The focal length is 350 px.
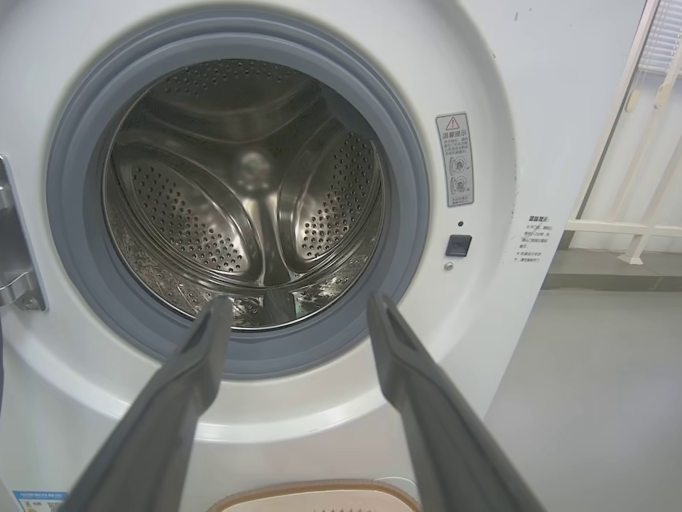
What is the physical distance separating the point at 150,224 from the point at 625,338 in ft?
4.77

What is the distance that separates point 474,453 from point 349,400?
385 millimetres

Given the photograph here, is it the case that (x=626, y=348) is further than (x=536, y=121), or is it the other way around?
(x=626, y=348)

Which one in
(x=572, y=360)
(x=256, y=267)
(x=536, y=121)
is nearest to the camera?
(x=536, y=121)

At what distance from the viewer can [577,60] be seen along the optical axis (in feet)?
0.97

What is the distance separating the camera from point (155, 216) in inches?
25.46

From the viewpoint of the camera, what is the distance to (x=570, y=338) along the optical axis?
3.823 feet

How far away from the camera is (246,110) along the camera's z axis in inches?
22.42

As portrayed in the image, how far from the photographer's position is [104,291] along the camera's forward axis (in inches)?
11.93

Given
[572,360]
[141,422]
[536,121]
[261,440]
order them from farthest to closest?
[572,360]
[261,440]
[536,121]
[141,422]

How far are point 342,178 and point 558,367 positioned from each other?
84.0cm

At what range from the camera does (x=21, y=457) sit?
334mm

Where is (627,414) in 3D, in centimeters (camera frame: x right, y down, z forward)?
(69.1, 38.4, 87.0)

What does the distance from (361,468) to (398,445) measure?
0.06 metres

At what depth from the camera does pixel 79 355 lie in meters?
0.32

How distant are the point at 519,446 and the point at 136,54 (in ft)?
2.94

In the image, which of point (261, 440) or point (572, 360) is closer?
point (261, 440)

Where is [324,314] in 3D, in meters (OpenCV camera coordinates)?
(-0.021, 0.074, 0.430)

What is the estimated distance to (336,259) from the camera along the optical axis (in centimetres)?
72.9

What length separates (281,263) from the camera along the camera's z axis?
72.9cm

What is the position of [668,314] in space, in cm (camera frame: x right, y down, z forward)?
(122.6, 22.0, 138.2)

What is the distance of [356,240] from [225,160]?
294 mm

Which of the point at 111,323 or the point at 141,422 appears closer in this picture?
the point at 141,422
